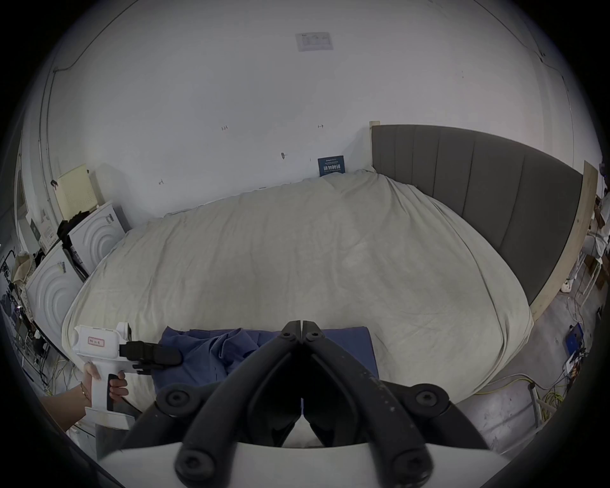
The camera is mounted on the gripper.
Give me the depth of the point at (410, 358).
A) 217 mm
B) 111 mm
-> A
Which is more close to camera, the point at (449, 166) or the point at (250, 169)?
A) the point at (250, 169)
B) the point at (449, 166)
-> B
Judge whether the point at (269, 282) lies more than 250 mm away from the camera.
A) No
B) Yes
-> B
Camera-wise, the point at (220, 195) or the point at (449, 298), which is closer?
A) the point at (449, 298)
B) the point at (220, 195)
-> A
Is the point at (367, 117) more distant from the camera than 400 mm?
A) Yes
B) No
-> A
How far is the point at (220, 195) located from the point at (250, 169)?
A) 297 mm
B) 111 mm
C) 182 mm
-> A
For the log: distance between the point at (410, 358) and the point at (367, 117)?
A) 1289 mm
B) 621 mm
-> A
